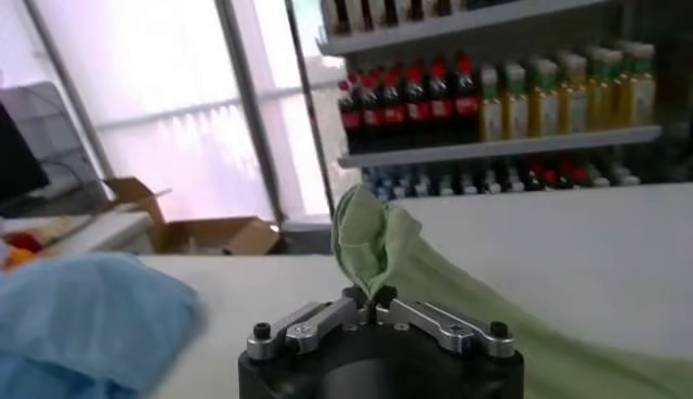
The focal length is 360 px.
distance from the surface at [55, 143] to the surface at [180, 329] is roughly 1.9m
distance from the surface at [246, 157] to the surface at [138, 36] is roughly 0.7m
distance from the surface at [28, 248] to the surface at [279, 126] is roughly 1.2m
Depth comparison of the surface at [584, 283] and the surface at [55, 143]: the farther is the surface at [55, 143].
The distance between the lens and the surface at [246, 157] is 1.8m.
